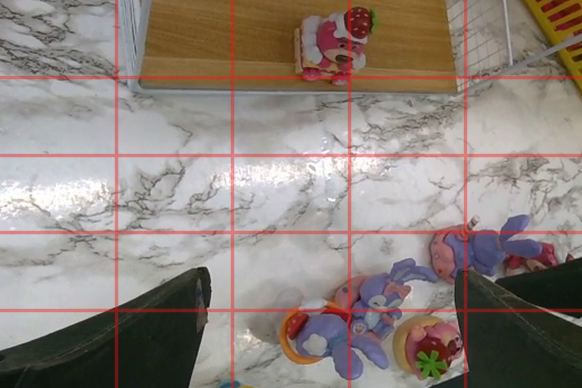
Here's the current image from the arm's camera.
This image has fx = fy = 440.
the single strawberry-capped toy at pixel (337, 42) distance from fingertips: 0.224 metres
